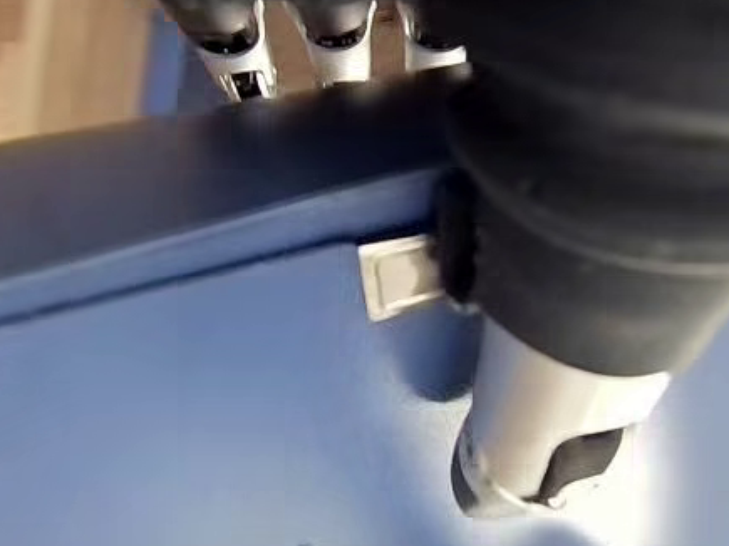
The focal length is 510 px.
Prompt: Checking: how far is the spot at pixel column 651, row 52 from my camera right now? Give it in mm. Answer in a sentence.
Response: Measured from the camera, the spot at pixel column 651, row 52 is 36mm away.

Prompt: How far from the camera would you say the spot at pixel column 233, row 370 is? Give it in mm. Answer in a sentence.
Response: From the lens, the spot at pixel column 233, row 370 is about 82mm away.

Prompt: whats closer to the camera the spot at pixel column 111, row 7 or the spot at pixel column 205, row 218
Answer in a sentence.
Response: In this photo, of the spot at pixel column 111, row 7 and the spot at pixel column 205, row 218, the one closer to the camera is the spot at pixel column 205, row 218.

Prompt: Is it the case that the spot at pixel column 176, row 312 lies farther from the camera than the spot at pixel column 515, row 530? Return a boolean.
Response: false

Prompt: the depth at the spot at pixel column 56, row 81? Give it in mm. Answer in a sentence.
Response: From the lens, the spot at pixel column 56, row 81 is about 426mm away.

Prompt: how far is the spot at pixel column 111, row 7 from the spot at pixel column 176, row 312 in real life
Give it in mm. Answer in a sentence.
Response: A straight line from the spot at pixel column 176, row 312 to the spot at pixel column 111, row 7 would be 497mm long.

